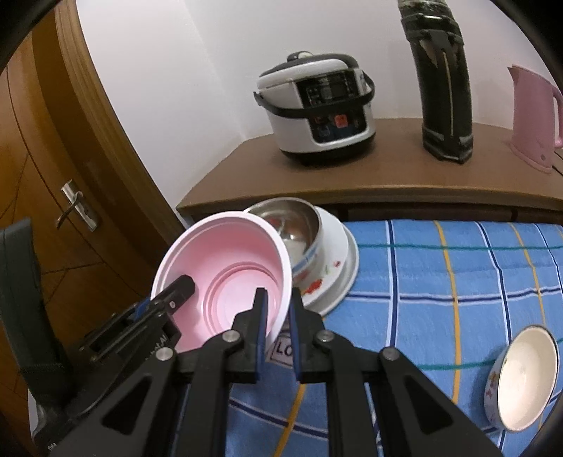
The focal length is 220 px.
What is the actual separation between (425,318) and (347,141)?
296mm

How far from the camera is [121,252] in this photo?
0.517 meters

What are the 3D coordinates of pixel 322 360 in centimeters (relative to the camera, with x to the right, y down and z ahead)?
(1.7, 4.4, 6.8)

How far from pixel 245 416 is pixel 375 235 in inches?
11.07

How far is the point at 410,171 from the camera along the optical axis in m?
0.291

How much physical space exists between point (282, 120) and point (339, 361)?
37.2cm

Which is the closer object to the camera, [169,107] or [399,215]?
[399,215]

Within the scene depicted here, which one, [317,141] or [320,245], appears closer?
[320,245]

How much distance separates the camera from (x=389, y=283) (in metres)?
0.224

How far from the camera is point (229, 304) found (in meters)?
0.174

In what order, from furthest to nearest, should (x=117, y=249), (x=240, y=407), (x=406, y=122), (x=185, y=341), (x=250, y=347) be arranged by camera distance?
(x=117, y=249) → (x=406, y=122) → (x=240, y=407) → (x=185, y=341) → (x=250, y=347)

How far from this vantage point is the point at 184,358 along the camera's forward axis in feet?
0.224

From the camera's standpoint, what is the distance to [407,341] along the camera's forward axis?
0.170m

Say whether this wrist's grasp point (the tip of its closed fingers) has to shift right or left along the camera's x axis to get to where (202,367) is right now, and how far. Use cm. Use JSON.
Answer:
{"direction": "left", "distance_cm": 2.5}

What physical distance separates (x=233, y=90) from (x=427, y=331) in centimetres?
79.8

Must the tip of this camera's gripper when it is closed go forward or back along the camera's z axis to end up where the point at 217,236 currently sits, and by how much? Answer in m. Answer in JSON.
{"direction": "forward", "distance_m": 0.038}

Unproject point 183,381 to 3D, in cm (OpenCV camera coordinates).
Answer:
(-3.4, 5.3, 6.2)

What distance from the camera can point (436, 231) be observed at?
0.803ft

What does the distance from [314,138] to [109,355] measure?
0.379 meters

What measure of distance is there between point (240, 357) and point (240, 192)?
1.214 feet

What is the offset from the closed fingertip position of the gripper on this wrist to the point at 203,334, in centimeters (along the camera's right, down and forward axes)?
(-5.9, 4.0, 2.8)

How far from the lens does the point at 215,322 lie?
6.64 inches

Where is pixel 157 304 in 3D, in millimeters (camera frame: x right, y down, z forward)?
(-75, 41, 119)

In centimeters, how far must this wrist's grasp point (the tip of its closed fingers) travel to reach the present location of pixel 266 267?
4.2

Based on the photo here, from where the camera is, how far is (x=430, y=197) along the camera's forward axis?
0.259 metres

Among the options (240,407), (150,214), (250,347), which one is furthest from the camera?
(150,214)

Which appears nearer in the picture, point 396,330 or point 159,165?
point 396,330
